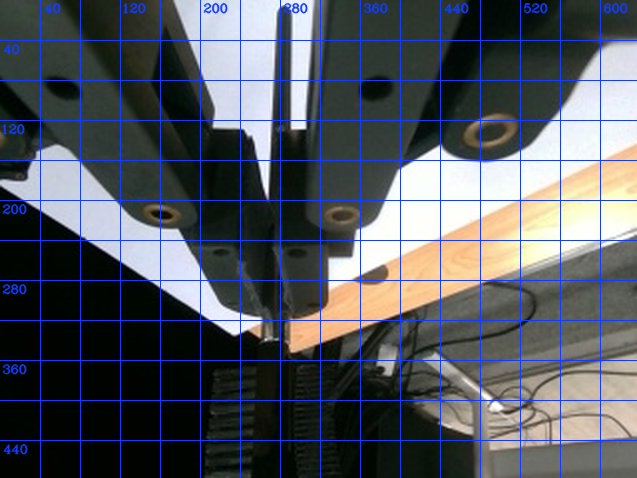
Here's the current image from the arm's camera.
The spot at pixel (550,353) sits 166.4 cm from the camera.
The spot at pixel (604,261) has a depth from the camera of 127.9 cm.
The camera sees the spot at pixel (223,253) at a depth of 8.9 cm.
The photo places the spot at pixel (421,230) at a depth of 42.8 cm.
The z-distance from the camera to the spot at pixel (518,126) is 6.2 cm.
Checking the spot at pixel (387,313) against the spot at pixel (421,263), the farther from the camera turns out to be the spot at pixel (387,313).
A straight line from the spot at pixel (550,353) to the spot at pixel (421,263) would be 145.9 cm long.
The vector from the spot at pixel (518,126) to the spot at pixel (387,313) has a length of 52.8 cm.
